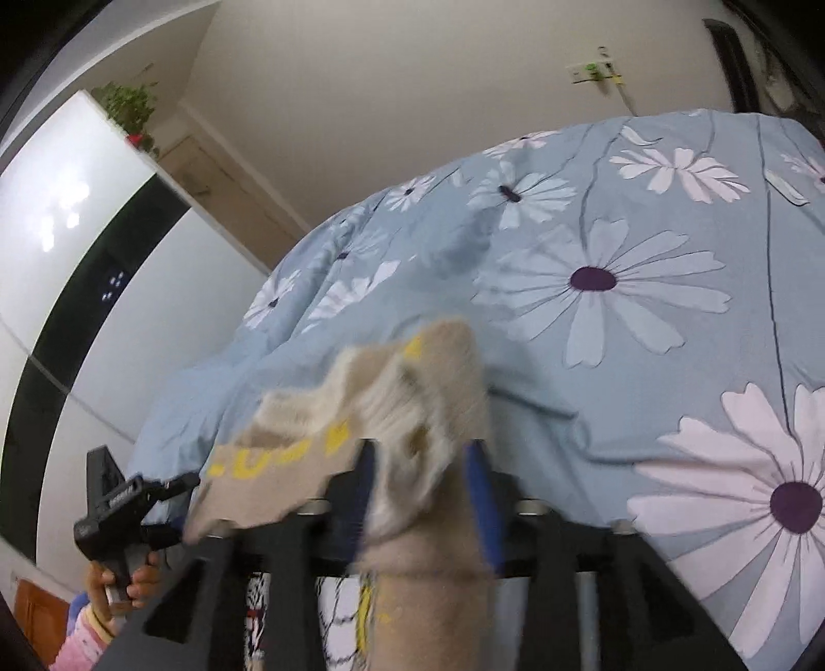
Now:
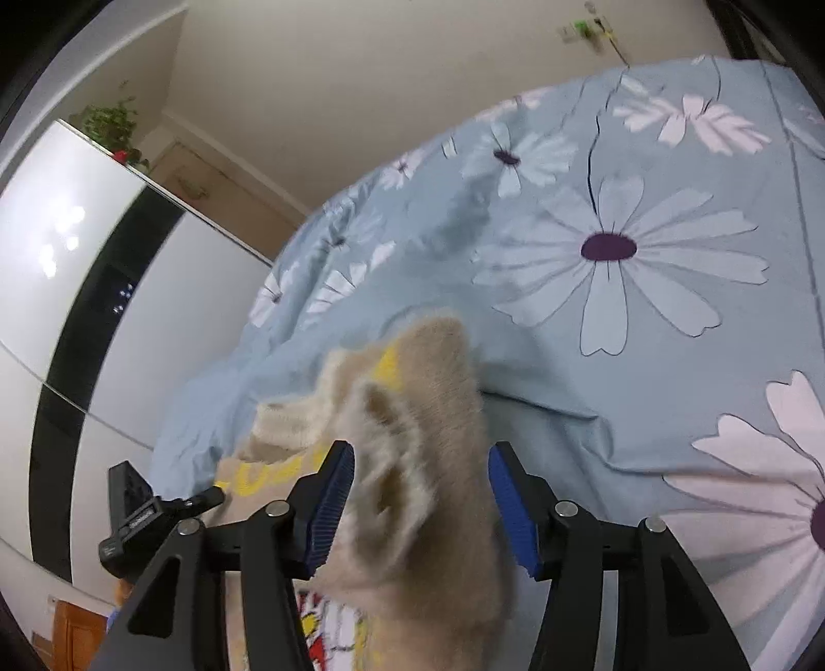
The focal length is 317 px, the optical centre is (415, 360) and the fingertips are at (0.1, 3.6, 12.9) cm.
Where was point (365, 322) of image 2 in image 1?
[375, 325]
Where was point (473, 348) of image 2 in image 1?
[477, 349]
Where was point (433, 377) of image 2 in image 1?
[451, 362]
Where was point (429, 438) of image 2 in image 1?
[450, 406]
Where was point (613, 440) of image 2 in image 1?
[590, 435]
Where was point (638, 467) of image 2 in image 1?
[612, 456]
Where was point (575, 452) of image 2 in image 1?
[558, 444]
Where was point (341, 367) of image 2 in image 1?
[354, 360]
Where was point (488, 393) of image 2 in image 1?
[488, 386]
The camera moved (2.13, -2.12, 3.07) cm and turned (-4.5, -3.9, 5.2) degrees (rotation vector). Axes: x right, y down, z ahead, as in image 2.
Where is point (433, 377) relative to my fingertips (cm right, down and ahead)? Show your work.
Same point in image 1: (451, 362)
Lens distortion: small
With the camera's turn undone = (451, 362) rotated by (4.5, 3.9, -5.2) degrees = (472, 333)
Disparity in y = 333 - 377 = -44 px
Pixels from centre = 333 - 360 = -27 px
Depth = (focal length × move down - pixels from centre × move ahead) / disparity = (317 × (-2.12) - (-27) × 3.07) / (-44) = (-672.04 - (-82.89)) / (-44) = -589.15 / (-44) = 13.4 cm
Right of the camera = (x - centre x) × depth / focal length = (433 - 415) × 13.4 / 317 = 0.8 cm
Down from the camera = (y - centre y) × depth / focal length = (377 - 360) × 13.4 / 317 = 0.7 cm
Offset = (right, down, depth) - fingertips = (0.8, 0.7, 13.4) - (0.1, 3.6, 12.9) = (0.7, -2.9, 0.5) cm
Between the fingers? no
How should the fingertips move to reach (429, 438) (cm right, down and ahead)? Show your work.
Same point in image 1: (450, 406)
Lens distortion: small
With the camera's turn undone = (450, 406) rotated by (4.5, 3.9, -5.2) degrees = (475, 377)
Disparity in y = 377 - 438 = -61 px
Pixels from centre = 377 - 360 = 17 px
Depth = (focal length × move down - pixels from centre × move ahead) / disparity = (317 × (-2.12) - 17 × 3.07) / (-61) = (-672.04 - 52.19) / (-61) = -724.23 / (-61) = 11.9 cm
Right of the camera = (x - centre x) × depth / focal length = (429 - 415) × 11.9 / 317 = 0.5 cm
Down from the camera = (y - centre y) × depth / focal length = (438 - 360) × 11.9 / 317 = 2.9 cm
Offset = (right, down, depth) - fingertips = (0.5, 2.9, 11.9) - (0.1, 3.6, 12.9) = (0.4, -0.7, -1.0) cm
Between the fingers? yes
